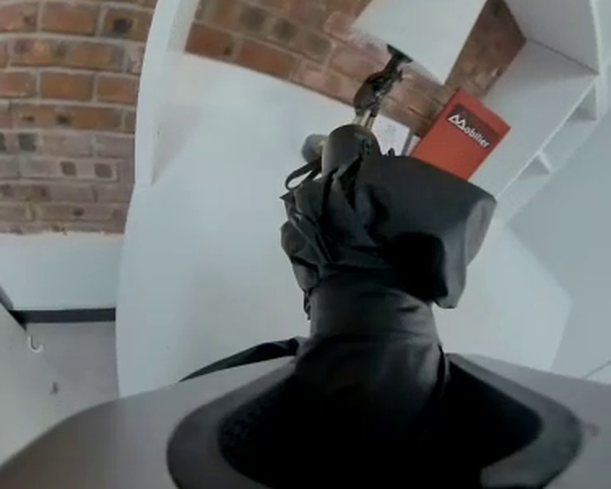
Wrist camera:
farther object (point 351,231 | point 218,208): point 218,208
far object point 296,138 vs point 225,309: point 296,138
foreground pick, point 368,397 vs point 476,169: point 368,397
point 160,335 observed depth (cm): 19.3
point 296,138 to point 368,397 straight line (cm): 42.4
